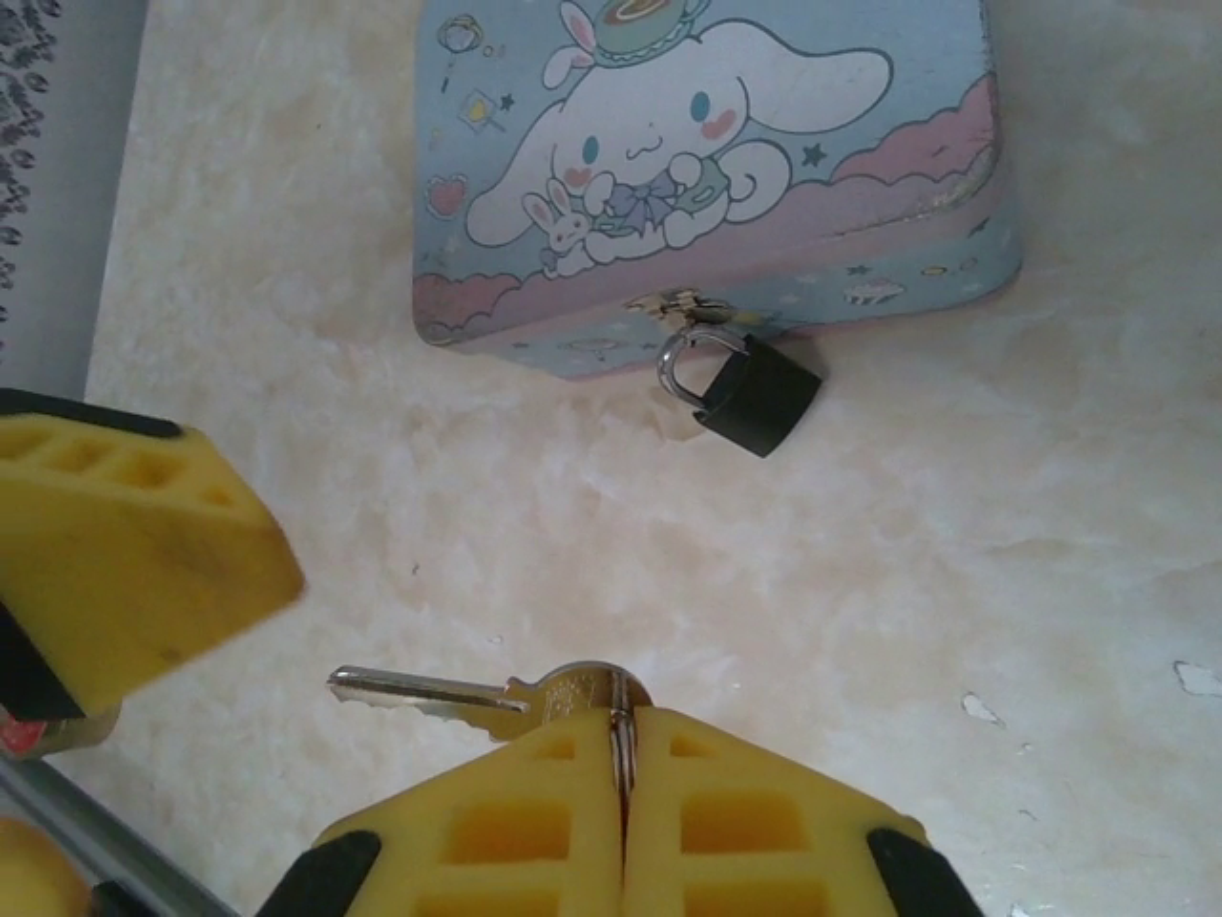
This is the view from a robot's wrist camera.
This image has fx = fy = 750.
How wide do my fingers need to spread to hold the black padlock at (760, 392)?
Around 0.030 metres
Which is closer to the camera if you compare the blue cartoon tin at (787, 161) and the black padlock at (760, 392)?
The blue cartoon tin
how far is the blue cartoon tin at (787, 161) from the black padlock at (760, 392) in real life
Around 0.074 metres
